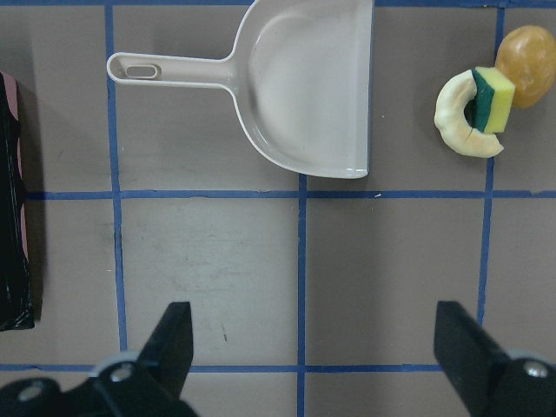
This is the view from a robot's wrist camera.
What distance separates the point at <354, 234> from the camera? A rough figure will do.
=> 526 mm
How far does the point at <289, 322> sit from the point at <68, 38>? A rough figure will do.
=> 453 mm
Length of the straight line joining the point at <544, 115> and the point at <354, 234>? A rough figure will do.
=> 282 mm
What's the z-distance of the point at <289, 322> from the camera? A rough figure will do.
=> 540 mm
